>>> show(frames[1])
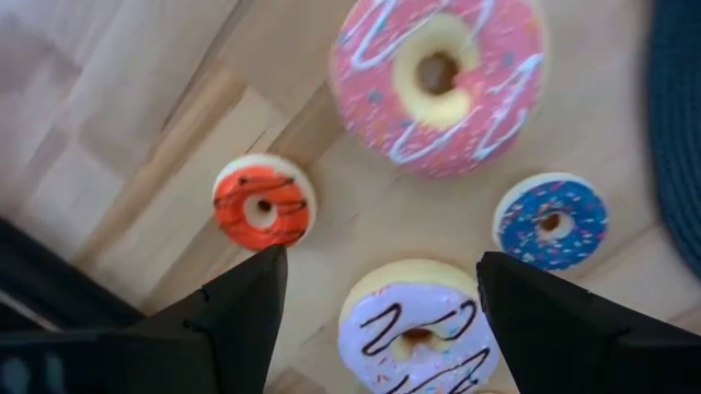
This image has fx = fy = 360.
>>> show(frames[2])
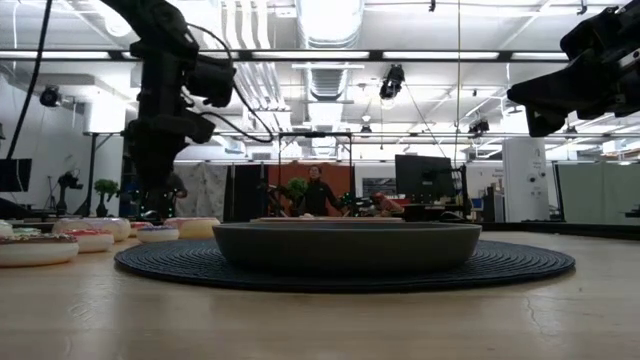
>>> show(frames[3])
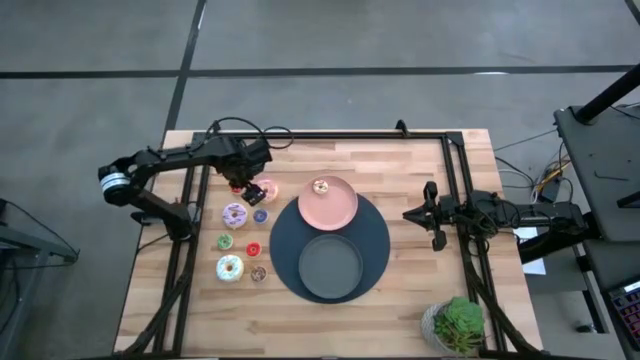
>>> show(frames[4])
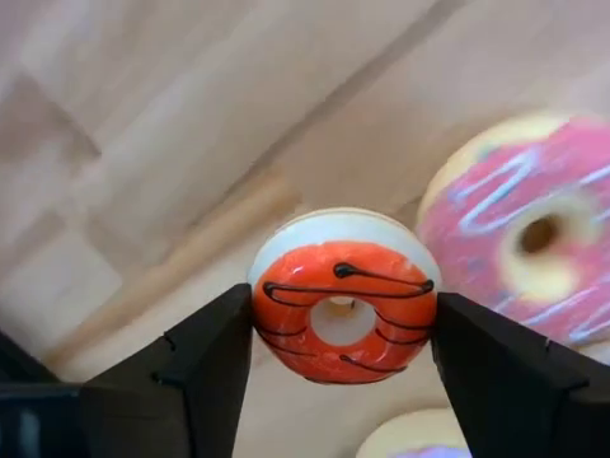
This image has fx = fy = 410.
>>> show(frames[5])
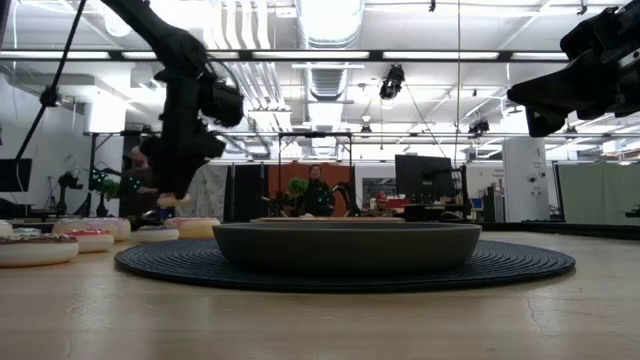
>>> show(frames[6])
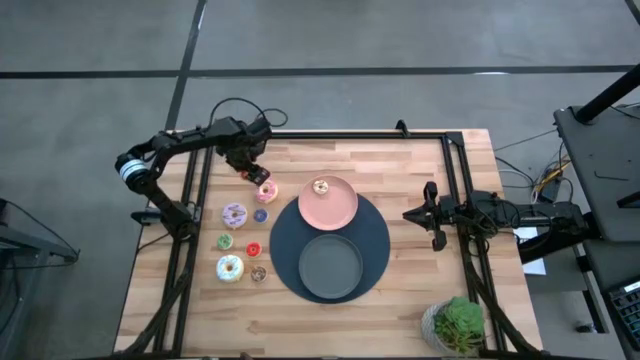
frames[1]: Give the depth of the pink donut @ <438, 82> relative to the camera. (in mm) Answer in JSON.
{"result_mm": 152}
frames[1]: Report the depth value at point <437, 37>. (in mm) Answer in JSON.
{"result_mm": 129}
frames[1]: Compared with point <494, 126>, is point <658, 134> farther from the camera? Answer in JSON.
{"result": true}
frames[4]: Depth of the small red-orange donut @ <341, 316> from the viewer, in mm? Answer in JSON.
{"result_mm": 98}
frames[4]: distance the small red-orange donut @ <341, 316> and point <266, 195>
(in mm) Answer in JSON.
{"result_mm": 73}
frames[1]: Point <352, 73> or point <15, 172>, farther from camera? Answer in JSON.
{"result": "point <15, 172>"}
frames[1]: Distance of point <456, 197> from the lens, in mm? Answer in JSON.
{"result_mm": 175}
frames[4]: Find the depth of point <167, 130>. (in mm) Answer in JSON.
{"result_mm": 151}
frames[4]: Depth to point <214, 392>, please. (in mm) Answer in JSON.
{"result_mm": 71}
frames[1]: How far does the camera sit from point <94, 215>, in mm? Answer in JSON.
{"result_mm": 191}
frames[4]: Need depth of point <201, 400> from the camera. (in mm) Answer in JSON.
{"result_mm": 65}
